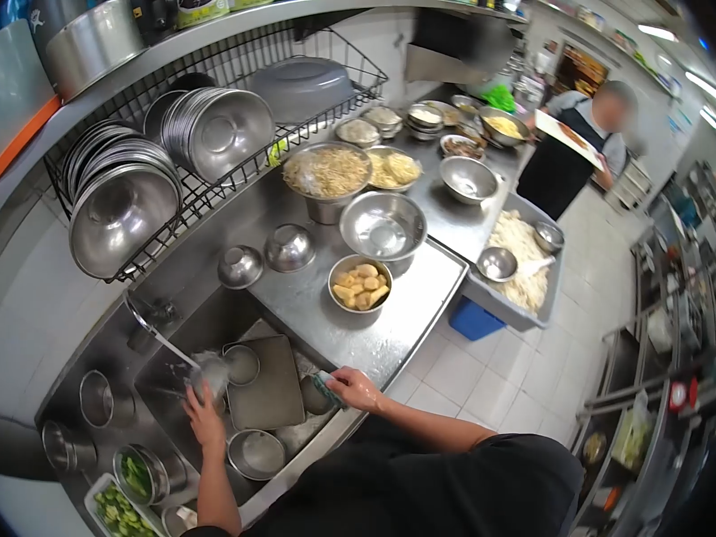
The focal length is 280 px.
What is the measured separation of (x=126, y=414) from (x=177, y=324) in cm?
35.7

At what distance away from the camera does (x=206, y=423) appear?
492 mm

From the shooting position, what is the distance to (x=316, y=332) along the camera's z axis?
72.6 cm

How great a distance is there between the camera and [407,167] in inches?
34.37

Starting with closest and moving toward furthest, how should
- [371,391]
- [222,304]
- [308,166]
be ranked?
[371,391], [308,166], [222,304]

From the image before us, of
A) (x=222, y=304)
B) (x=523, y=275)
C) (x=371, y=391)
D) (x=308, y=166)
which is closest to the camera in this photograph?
(x=371, y=391)

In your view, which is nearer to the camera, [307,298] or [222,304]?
[307,298]

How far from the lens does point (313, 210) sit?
2.988 ft

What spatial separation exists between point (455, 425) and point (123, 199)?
26.01 inches

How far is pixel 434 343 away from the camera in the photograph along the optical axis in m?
1.605

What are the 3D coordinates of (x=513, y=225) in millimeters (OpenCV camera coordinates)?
(743, -197, 1147)

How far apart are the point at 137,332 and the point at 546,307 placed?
1.472m

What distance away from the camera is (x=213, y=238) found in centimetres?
84.6

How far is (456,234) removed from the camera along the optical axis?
915 millimetres

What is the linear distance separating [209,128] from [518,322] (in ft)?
3.598

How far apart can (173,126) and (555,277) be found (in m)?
1.382

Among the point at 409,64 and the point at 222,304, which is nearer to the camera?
the point at 222,304

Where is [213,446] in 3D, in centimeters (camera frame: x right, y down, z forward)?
(-32.0, 41.6, 46.9)

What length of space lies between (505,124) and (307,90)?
3.834 ft

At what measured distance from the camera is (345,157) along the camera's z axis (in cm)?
78.9

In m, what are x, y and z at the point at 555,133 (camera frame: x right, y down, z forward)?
(0.918, -0.598, 0.898)

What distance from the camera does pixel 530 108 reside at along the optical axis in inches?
62.72

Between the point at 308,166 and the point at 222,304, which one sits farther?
the point at 222,304
